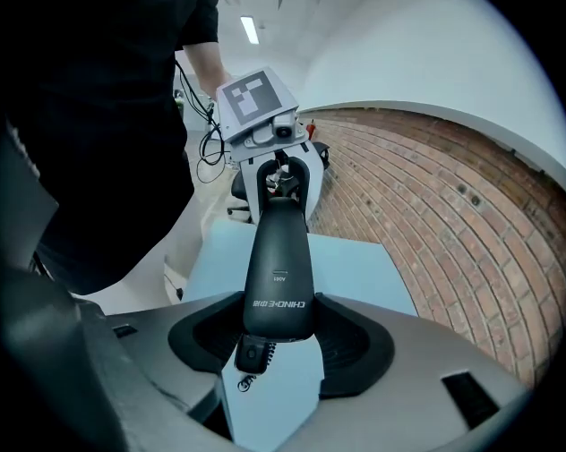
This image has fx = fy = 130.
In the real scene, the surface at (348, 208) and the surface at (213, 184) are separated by seventy-two inches, point to point.
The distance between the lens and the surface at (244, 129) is five inches.
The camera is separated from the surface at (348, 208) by thirty-seven inches.
